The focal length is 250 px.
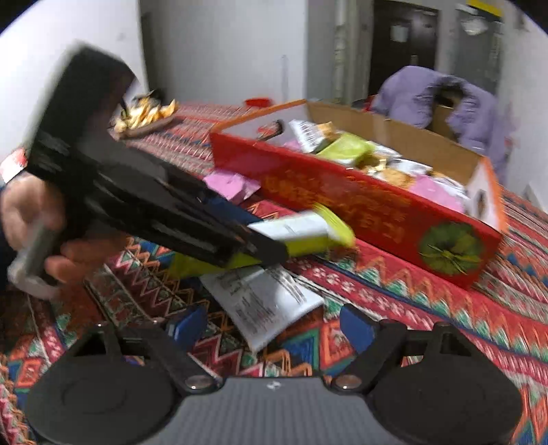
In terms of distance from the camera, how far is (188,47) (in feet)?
8.627

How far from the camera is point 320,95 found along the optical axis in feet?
8.757

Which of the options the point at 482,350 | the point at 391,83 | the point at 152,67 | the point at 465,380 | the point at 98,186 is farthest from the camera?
the point at 152,67

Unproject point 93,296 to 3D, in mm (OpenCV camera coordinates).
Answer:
(-168, 46, 189)

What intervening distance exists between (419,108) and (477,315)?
963 mm

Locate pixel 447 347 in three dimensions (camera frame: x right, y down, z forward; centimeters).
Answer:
(6.3, 3.6, 7.2)

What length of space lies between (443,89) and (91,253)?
3.826ft

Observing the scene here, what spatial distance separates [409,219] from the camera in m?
0.188

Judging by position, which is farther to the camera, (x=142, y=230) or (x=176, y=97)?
(x=176, y=97)

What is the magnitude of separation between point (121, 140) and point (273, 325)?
1.969 ft

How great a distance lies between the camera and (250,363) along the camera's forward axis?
15.5 centimetres

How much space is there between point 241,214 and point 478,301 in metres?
0.233

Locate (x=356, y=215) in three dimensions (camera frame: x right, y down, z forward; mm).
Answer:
(73, -29, 222)

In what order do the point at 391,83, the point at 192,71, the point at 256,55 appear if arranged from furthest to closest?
the point at 192,71
the point at 256,55
the point at 391,83

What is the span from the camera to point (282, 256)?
0.609 ft

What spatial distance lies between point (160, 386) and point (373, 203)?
20.1 centimetres

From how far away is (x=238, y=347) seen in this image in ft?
0.538

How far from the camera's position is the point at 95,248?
0.136 meters

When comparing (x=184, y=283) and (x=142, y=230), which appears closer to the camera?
(x=142, y=230)

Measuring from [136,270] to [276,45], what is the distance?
2.913m

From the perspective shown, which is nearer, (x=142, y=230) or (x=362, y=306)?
(x=142, y=230)

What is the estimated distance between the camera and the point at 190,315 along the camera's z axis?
0.108m

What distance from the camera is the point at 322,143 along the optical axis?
0.323 m
